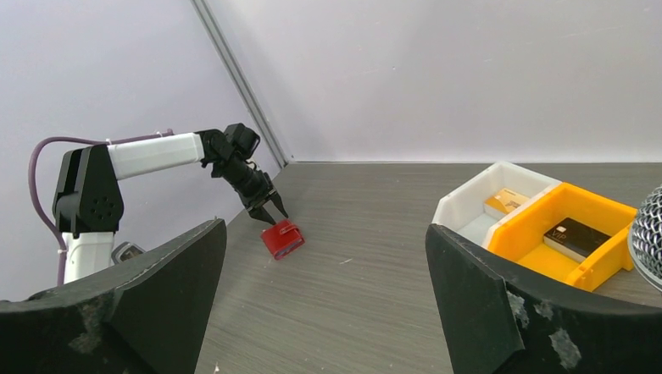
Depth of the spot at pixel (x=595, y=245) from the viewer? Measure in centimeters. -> 50.8
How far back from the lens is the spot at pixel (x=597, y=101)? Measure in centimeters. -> 63.3
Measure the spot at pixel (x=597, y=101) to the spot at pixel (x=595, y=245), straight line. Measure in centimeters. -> 27.8
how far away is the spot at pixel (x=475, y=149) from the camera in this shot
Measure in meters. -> 0.813
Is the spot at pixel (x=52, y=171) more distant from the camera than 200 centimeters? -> no
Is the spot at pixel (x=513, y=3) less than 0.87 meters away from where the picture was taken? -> yes
